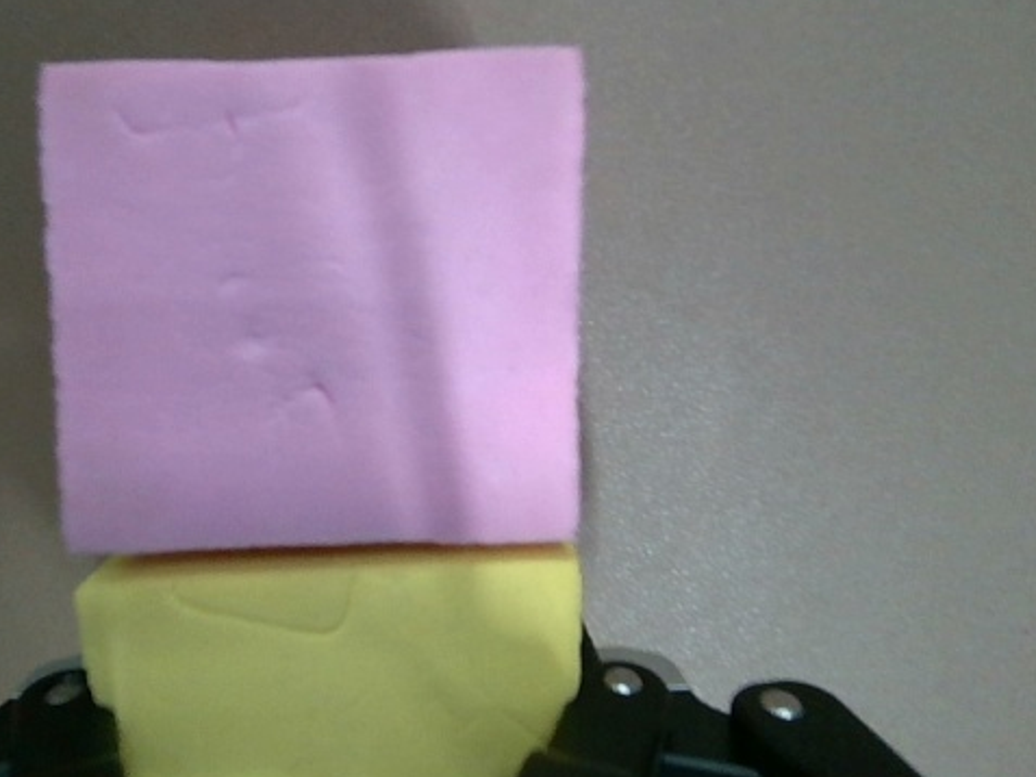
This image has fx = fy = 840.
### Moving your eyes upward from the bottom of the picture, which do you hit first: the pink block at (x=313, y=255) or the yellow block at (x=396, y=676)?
the yellow block

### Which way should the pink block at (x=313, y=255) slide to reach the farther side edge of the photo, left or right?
right

